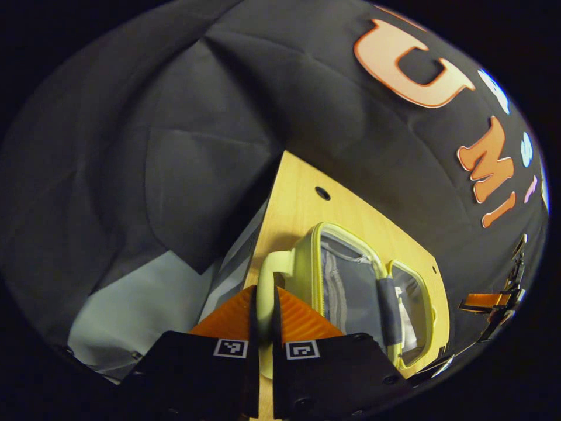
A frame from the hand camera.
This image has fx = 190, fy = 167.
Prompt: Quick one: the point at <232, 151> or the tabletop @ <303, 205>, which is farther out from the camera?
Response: That's the point at <232, 151>.

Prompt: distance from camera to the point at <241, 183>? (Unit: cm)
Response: Close to 69.7 cm.

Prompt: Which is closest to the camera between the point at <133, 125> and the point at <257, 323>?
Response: It's the point at <257, 323>.

